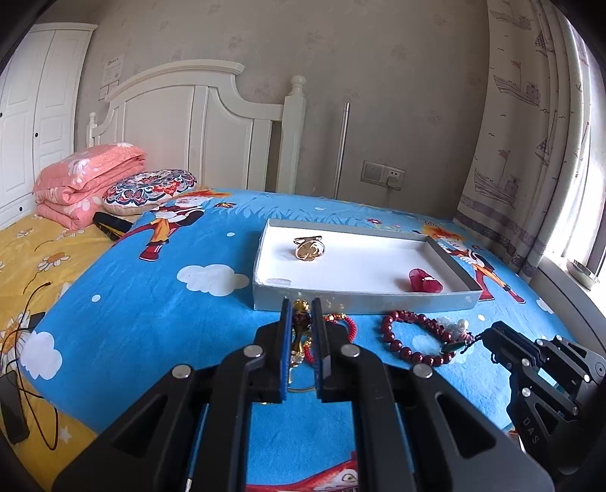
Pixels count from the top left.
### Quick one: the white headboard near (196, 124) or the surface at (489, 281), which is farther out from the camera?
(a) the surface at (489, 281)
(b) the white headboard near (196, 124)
b

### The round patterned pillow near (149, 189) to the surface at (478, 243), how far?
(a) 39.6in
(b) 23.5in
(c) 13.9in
a

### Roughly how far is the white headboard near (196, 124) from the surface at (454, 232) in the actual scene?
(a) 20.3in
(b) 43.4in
b

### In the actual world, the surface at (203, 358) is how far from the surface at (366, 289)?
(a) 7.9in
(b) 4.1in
a

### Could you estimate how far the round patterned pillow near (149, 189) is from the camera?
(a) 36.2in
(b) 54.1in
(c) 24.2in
c

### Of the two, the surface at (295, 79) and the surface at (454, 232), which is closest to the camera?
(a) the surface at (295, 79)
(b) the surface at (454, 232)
b

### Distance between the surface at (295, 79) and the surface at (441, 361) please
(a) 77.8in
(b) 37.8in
b

